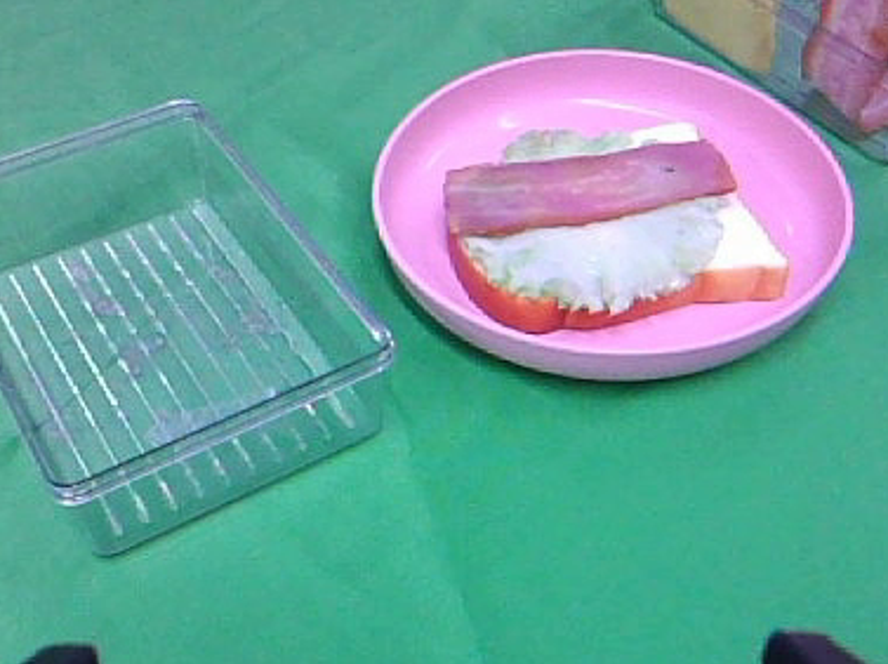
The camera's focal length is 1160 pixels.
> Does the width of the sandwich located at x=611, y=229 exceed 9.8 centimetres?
yes
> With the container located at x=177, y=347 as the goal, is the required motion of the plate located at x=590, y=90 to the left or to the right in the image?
left
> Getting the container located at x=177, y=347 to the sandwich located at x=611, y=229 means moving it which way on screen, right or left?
right
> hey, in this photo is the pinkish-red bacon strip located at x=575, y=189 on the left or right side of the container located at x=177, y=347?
right
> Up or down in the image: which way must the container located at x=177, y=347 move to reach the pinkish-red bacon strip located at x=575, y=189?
up
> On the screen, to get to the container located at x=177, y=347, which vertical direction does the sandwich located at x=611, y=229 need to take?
down
